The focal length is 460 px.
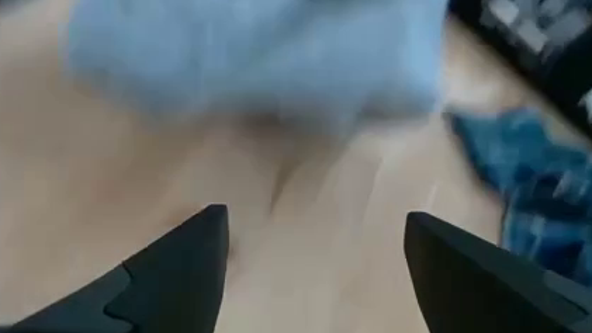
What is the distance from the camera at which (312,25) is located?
14.1cm

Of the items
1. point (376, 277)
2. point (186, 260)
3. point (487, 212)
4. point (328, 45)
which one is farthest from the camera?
point (487, 212)

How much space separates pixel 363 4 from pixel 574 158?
26.6 cm

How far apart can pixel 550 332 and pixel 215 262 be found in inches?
2.33

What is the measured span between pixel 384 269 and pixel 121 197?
0.414 feet

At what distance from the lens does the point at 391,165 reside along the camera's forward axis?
0.881 ft

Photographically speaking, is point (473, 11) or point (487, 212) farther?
point (473, 11)

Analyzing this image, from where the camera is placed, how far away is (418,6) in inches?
5.96

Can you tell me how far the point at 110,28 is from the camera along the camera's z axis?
12.2cm

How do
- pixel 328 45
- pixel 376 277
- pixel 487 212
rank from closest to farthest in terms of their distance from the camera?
pixel 328 45, pixel 376 277, pixel 487 212

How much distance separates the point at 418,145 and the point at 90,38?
0.223 meters

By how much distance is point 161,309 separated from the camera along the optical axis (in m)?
0.064

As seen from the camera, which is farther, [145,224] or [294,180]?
[294,180]

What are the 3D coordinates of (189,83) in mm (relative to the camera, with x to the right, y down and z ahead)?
(-32, -25, 135)

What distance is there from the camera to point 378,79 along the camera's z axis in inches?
5.96

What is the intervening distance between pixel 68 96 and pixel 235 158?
0.236 feet

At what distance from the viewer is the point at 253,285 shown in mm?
173

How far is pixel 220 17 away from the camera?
0.130m

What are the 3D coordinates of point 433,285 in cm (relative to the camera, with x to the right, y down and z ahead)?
(2.7, 2.4, 9.2)

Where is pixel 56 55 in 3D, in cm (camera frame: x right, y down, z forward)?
(-9.5, -4.4, 17.4)

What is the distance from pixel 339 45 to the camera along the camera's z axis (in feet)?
0.475

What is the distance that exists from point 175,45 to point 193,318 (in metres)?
0.081

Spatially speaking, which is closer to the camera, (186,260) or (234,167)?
(186,260)
